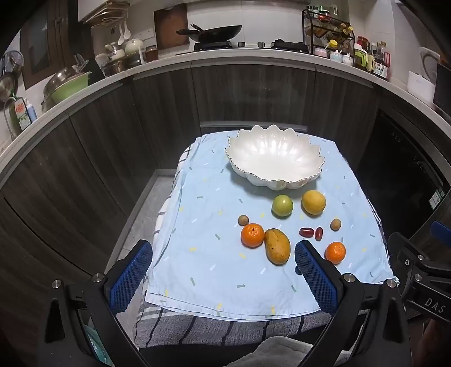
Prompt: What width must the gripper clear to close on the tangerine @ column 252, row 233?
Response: 4.7 cm

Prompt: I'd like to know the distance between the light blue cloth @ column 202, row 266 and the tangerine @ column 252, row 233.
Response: 11.6 cm

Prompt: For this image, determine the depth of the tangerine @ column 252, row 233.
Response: 32.3 cm

